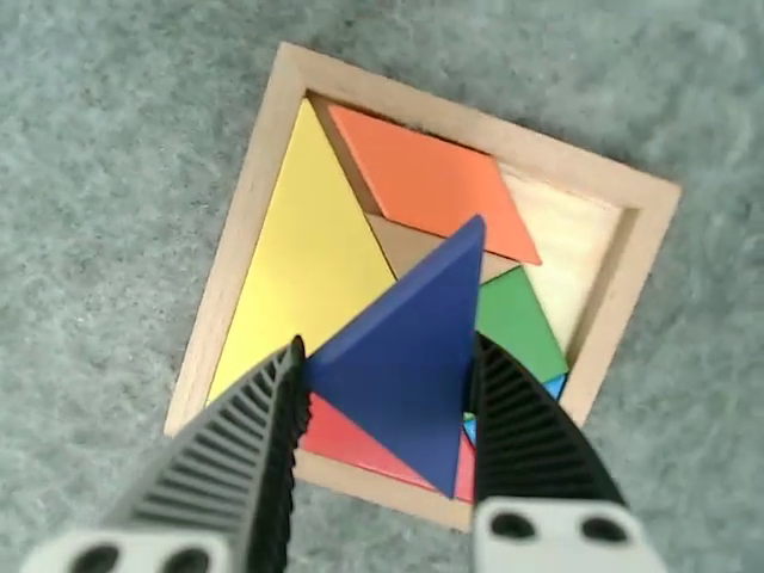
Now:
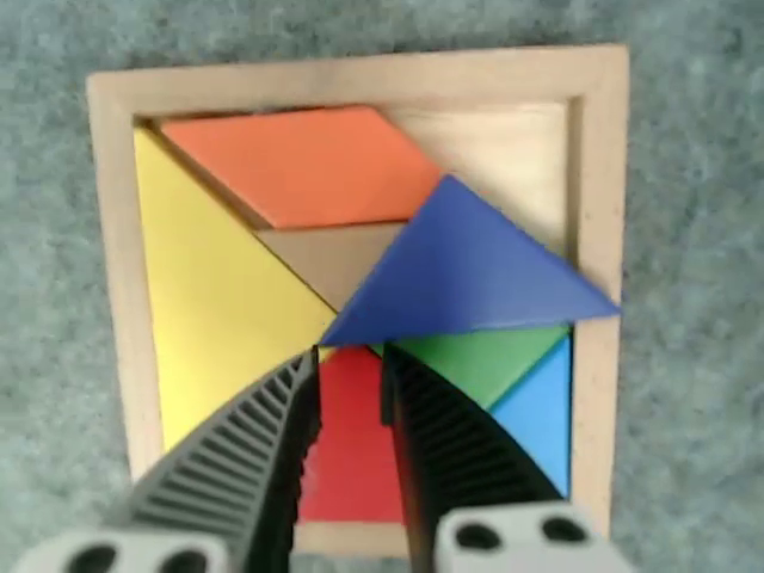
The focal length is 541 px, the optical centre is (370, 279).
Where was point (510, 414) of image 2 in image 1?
hidden
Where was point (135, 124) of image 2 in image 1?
[305, 95]
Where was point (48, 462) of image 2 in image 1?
[98, 335]
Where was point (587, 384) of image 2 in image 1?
hidden
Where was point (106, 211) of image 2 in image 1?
[253, 153]
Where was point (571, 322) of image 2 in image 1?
[570, 367]
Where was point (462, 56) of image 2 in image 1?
[568, 147]
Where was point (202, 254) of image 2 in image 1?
[319, 217]
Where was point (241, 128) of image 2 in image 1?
[389, 133]
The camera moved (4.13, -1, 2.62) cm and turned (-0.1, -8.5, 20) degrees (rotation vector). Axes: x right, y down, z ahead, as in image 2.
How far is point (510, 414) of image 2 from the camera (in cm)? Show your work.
Match in image 1: hidden, so can't triangulate
Estimated depth: about 12.8 cm
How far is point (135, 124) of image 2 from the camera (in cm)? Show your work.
Match in image 1: (305, 95)
Lens distortion: small
Corrected for the turn = (305, 95) rotated by (0.1, 8.5, -20) degrees = (326, 116)
Parallax in x = 326 - 135 = 191 px
Pixels from centre = 326 - 370 = -44 px
Depth = (focal length * move right - pixels from centre * move ahead) / parallax = (541 * 4.13 - (-44) * 2.62) / 191 = (2234.33 - (-115.28)) / 191 = 2349.61 / 191 = 12.3 cm
